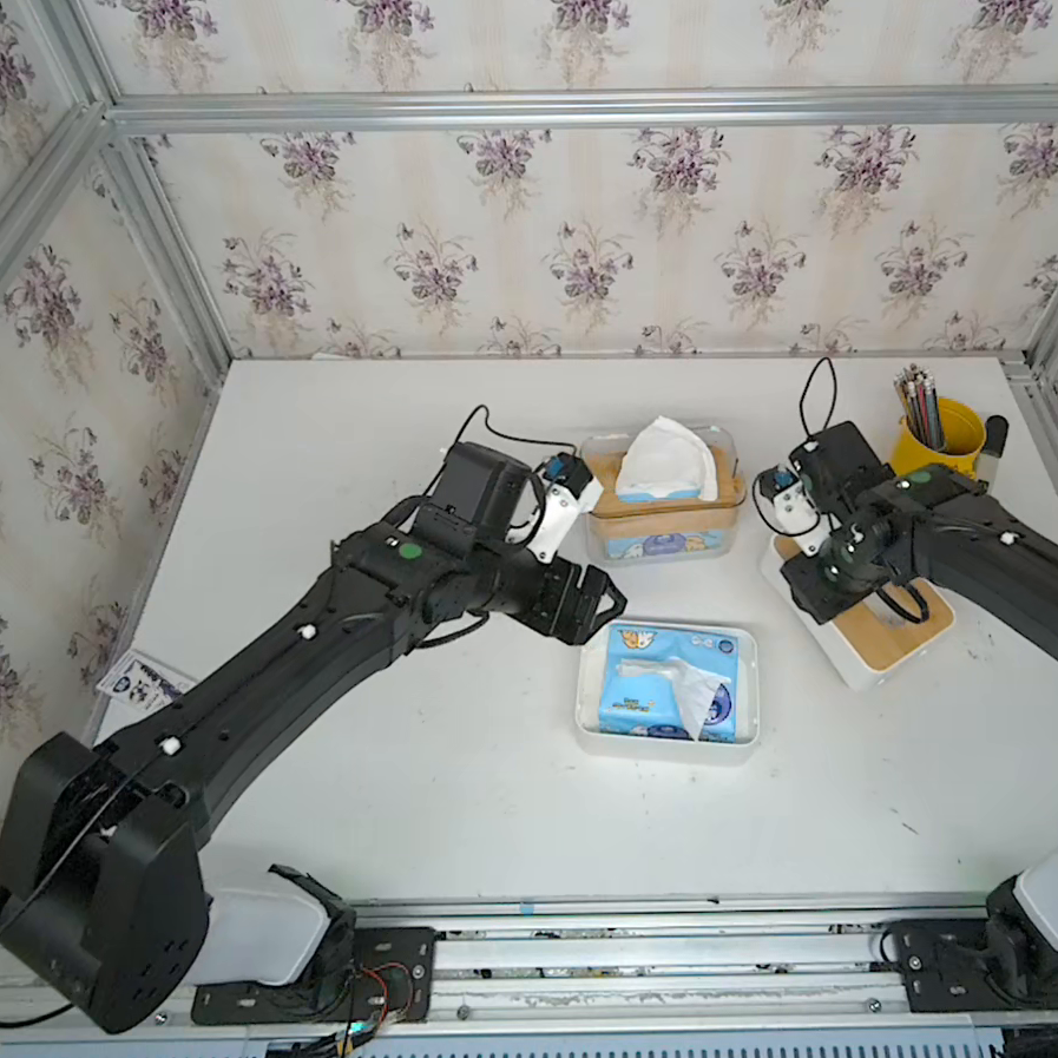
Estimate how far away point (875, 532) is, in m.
0.639
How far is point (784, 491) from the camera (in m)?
0.825
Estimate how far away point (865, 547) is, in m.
0.654
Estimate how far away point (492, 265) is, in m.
1.160
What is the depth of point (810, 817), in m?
0.837
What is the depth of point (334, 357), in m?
1.253
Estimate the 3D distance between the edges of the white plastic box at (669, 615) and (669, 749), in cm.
13.1
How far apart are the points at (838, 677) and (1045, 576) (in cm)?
38.1
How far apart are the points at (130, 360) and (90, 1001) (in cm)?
81.1
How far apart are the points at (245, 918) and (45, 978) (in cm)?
13.3
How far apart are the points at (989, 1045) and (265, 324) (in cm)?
115.6
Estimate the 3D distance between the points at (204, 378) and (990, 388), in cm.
111.4
